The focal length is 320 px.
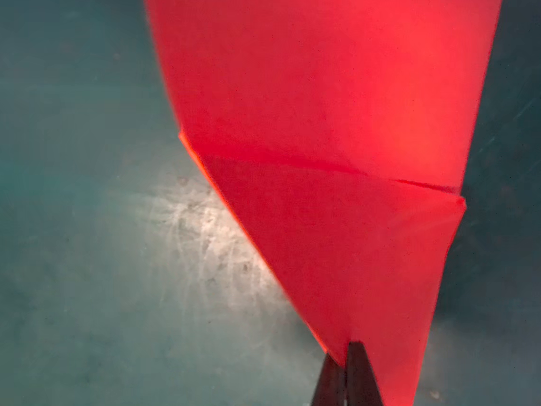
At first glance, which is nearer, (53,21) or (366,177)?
(366,177)

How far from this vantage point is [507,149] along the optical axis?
0.092 m

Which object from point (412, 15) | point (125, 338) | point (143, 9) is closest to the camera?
point (412, 15)

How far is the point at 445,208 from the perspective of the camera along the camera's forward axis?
0.100 metres

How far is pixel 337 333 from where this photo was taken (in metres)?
0.117

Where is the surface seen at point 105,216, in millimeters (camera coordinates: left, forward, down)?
(61, 139, 4)

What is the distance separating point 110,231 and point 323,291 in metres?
0.085

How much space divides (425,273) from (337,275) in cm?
3.1

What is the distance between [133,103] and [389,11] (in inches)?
3.72

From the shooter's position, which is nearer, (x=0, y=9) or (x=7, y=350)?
(x=0, y=9)

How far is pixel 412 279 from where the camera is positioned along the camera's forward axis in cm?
10.7

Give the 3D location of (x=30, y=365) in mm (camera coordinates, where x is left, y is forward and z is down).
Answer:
(96, 162, 63)

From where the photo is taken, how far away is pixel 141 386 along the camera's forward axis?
0.149 m

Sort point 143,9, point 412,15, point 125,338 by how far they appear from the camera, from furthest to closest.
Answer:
point 125,338, point 143,9, point 412,15

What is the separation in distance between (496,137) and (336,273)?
0.229 ft

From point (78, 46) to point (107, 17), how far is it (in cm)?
1.5

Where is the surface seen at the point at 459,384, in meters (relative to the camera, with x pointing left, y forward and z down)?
(-0.070, 0.110, 0.063)

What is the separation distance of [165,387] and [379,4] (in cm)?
15.8

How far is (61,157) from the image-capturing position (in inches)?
5.47

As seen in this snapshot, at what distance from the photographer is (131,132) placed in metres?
0.129

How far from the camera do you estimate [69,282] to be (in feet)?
0.488

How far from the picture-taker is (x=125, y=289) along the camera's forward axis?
14.2cm

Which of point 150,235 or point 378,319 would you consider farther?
point 150,235
